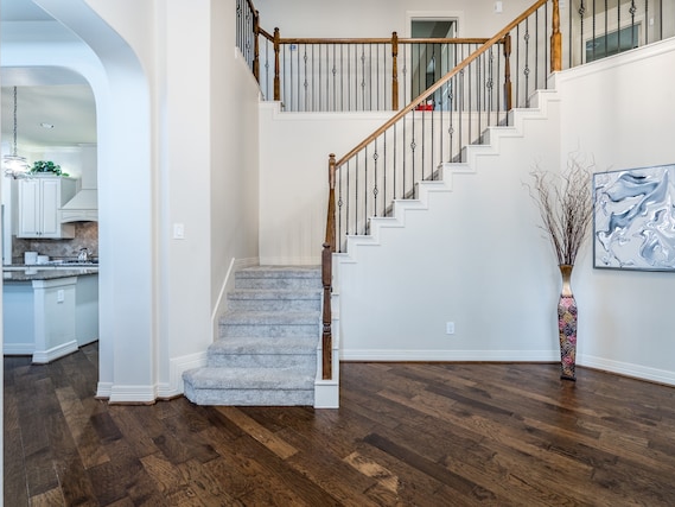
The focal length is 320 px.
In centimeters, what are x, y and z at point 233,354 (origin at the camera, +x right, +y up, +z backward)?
(-89, -86, -274)

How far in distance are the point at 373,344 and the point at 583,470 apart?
1.97 m

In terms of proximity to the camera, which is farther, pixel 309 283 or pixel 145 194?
pixel 309 283

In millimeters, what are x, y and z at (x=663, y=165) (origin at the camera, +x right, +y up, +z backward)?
(2975, 801, -3030)

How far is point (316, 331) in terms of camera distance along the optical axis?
305 centimetres

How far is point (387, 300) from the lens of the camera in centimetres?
352

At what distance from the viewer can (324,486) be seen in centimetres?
166

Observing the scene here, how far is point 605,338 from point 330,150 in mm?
3847

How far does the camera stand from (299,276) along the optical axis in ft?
11.4

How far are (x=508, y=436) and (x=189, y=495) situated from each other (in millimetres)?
1919

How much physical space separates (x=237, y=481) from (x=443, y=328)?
251 cm

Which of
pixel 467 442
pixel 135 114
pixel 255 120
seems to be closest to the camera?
pixel 467 442

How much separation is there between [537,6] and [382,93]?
245 cm

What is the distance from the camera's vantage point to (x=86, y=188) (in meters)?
6.40

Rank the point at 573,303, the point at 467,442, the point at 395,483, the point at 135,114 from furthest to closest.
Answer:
the point at 573,303
the point at 135,114
the point at 467,442
the point at 395,483

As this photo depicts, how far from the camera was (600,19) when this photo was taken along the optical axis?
17.2 ft

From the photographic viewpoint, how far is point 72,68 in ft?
8.95

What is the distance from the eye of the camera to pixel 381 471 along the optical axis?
1763 millimetres

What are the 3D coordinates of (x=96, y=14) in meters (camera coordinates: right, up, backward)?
(-1.44, 1.43, -1.90)

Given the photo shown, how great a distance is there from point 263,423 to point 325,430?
1.46 ft

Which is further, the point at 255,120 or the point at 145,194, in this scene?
the point at 255,120

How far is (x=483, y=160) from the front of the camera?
3.53 metres

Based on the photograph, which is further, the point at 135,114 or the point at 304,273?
the point at 304,273
